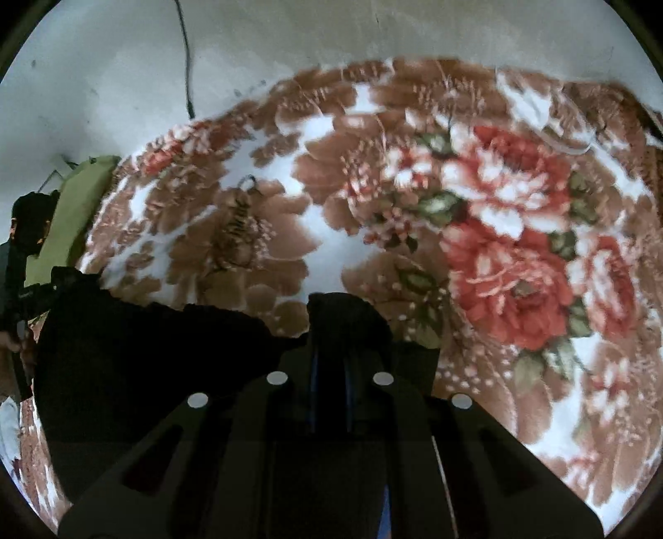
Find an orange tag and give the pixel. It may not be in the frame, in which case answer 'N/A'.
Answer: N/A
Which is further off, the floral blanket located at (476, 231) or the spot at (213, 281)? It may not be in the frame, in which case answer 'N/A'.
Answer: the spot at (213, 281)
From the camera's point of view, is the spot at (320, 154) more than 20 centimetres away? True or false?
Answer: true
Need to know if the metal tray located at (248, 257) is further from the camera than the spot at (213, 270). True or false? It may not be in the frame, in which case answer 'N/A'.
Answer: N/A
